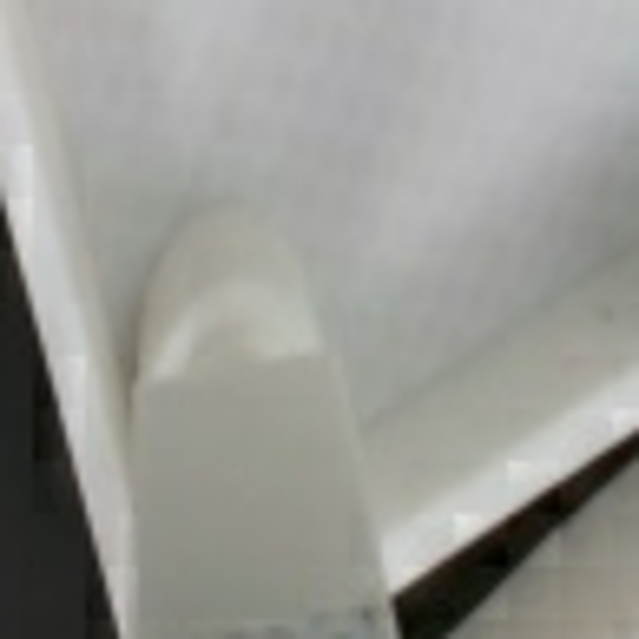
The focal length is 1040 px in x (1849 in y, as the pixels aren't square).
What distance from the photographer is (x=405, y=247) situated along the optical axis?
0.648 ft

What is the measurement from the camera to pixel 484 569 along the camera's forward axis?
0.21 m

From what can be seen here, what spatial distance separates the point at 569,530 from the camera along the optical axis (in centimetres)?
21.5

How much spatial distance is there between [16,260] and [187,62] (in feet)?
0.12

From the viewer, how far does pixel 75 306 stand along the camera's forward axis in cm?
15.0

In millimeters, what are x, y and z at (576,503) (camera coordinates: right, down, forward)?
(53, 22, 217)

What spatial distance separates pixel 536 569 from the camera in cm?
21.4

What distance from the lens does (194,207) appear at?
188 millimetres

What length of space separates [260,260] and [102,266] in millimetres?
29

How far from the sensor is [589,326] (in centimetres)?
19.6

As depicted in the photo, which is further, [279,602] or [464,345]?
[464,345]

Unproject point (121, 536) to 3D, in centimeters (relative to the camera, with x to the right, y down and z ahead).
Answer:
(-3.1, 1.9, 16.4)

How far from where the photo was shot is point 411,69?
19.1 centimetres

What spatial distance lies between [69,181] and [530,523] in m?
0.10

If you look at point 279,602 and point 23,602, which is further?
point 23,602

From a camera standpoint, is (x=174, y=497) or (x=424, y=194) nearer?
(x=174, y=497)

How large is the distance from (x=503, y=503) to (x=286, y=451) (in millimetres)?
56

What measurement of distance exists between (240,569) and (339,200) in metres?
0.08

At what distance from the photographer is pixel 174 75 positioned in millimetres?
182

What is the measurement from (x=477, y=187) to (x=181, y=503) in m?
0.09

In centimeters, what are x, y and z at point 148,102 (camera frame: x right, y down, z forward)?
(-3.0, -2.1, 18.2)
